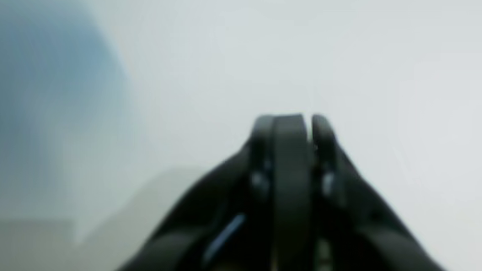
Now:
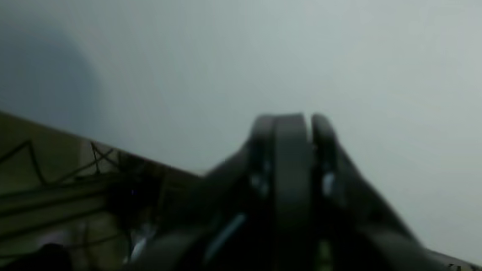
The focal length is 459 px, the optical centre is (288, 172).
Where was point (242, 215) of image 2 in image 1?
on the gripper
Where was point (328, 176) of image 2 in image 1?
on the gripper
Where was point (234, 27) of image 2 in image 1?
out of view
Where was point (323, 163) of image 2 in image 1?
on the gripper
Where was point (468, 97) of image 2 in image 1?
out of view
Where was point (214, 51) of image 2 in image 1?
out of view
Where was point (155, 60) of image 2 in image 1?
out of view
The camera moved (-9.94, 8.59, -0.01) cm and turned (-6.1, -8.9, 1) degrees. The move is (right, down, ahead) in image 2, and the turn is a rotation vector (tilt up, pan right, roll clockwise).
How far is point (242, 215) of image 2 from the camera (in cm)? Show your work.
Same point in image 1: it moves with the camera, so can't triangulate
Estimated depth ≈ 8.9 cm
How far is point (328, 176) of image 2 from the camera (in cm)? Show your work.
Same point in image 1: it moves with the camera, so can't triangulate
Estimated depth ≈ 9.5 cm
